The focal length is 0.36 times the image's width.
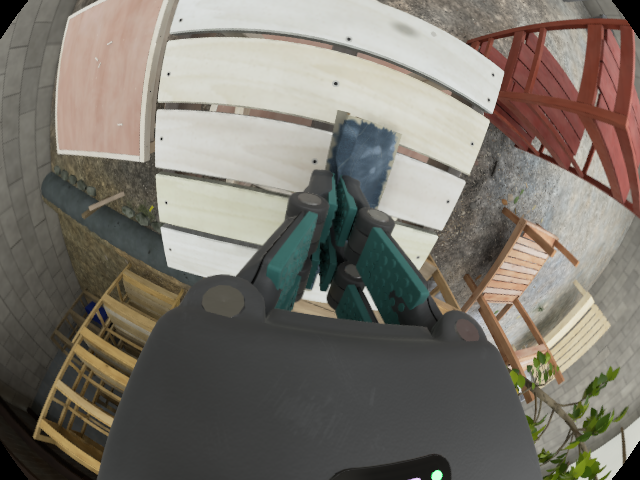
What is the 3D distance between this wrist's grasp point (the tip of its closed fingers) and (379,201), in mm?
113

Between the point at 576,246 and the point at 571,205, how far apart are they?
85.7 cm

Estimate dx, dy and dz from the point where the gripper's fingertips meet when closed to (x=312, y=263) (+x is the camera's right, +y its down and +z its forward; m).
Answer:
(-0.007, 0.021, -0.022)

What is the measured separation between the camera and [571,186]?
1163 mm

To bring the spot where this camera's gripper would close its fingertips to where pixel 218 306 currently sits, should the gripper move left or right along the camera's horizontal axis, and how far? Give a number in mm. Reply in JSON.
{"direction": "left", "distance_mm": 22}

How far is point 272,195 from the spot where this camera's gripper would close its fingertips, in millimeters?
117

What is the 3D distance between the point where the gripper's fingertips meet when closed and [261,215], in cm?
12.9

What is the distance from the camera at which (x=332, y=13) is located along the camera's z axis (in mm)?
127

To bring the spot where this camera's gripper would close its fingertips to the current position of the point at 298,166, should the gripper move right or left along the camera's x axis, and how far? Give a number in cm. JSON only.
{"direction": "left", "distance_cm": 2.4}

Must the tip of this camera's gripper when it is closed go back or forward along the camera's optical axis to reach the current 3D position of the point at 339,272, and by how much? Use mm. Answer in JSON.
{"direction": "back", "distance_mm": 26}

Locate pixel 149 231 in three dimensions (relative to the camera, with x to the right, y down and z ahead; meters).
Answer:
(-1.348, -0.067, 1.449)

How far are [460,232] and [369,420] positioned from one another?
1.78 metres

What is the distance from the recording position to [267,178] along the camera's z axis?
0.21 metres

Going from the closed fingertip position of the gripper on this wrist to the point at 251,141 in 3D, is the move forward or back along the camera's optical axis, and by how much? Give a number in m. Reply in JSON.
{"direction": "forward", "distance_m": 0.066}

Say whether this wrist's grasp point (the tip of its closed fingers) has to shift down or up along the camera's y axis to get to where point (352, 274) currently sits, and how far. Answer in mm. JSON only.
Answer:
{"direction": "down", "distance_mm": 25}

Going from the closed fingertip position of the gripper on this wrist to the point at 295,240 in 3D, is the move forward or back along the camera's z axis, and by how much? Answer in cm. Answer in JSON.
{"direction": "back", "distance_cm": 6.7}

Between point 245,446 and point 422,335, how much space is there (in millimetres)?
43

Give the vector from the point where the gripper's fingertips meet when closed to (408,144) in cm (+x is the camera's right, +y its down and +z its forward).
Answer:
(8.2, -8.2, 6.6)

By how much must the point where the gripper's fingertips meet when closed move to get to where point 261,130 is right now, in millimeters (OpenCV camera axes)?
(-58, -92, 61)

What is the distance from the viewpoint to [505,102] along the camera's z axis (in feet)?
1.94
